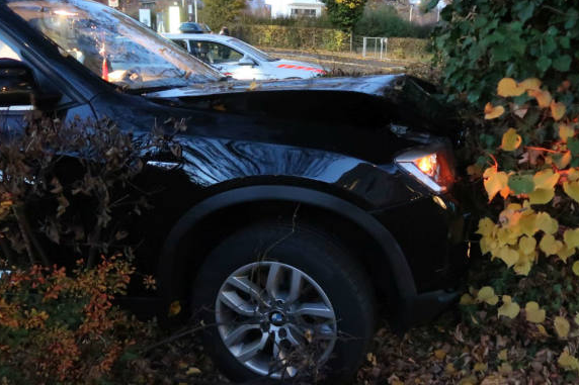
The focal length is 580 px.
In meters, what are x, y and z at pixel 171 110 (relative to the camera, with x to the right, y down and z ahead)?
(-0.54, -0.38, 2.71)

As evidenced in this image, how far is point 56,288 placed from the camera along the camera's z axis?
229cm

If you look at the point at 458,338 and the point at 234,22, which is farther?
the point at 234,22

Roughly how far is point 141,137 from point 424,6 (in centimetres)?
173

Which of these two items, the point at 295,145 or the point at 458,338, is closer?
the point at 295,145

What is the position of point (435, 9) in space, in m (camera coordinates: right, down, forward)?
(0.82, -1.02, 3.24)

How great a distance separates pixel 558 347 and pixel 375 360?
0.94 meters

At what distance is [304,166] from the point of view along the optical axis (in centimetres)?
248

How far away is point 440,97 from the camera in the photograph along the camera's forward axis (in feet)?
10.6

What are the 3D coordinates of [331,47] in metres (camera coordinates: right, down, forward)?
(2.63, -9.03, 36.47)

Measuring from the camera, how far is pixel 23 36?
9.43 feet

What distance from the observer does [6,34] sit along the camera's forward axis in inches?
114

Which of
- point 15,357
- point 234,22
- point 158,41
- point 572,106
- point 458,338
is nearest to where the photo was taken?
point 15,357

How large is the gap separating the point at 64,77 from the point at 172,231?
2.95ft

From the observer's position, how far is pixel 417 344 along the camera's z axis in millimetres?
3190

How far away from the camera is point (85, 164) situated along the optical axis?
248 centimetres

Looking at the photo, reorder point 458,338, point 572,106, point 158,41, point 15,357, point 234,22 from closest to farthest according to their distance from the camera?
point 15,357, point 572,106, point 458,338, point 158,41, point 234,22

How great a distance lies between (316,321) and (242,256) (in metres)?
0.45

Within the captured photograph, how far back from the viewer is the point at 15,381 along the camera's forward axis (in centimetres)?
218

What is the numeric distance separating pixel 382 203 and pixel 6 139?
1.57 m

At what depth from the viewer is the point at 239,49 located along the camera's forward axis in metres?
11.3

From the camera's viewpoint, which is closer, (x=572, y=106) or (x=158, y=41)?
(x=572, y=106)

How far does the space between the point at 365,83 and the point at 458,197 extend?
820 millimetres
